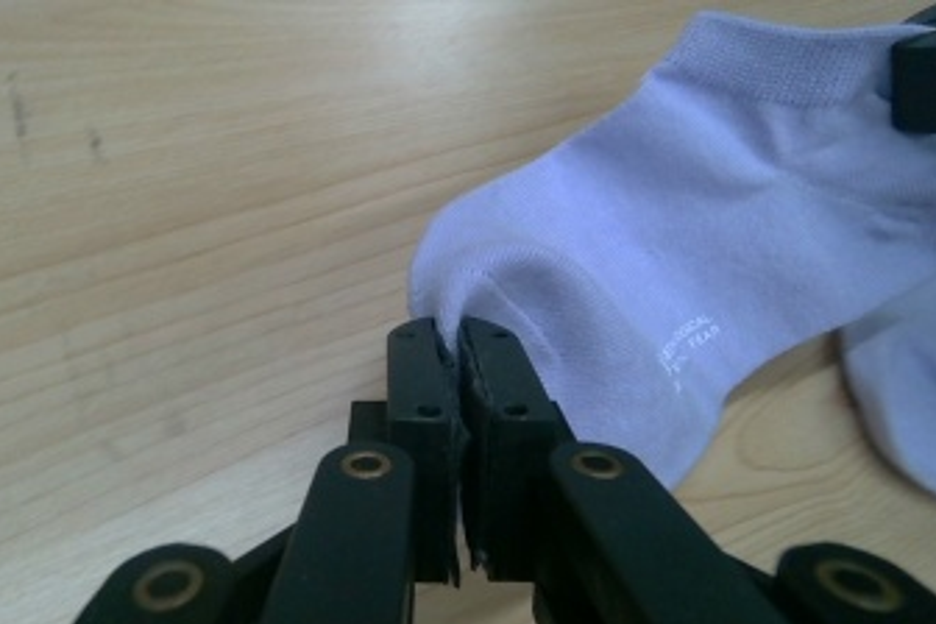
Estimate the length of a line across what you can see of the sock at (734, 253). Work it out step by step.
Real size ≈ 8.3 cm
Edges: (618, 106), (802, 338)
Size in pixels = √((802 - 618)² + (338 - 106)²) = 296 px
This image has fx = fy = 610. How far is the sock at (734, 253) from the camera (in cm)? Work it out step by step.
Distance = focal length · real size / size in pixels = 610 · 8.3 / 296 = 17.1 cm
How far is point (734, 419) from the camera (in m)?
0.18
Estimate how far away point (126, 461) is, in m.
0.15
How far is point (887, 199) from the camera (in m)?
0.16
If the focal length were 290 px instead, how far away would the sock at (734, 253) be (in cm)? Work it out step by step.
Distance = focal length · real size / size in pixels = 290 · 8.3 / 296 = 8.1 cm
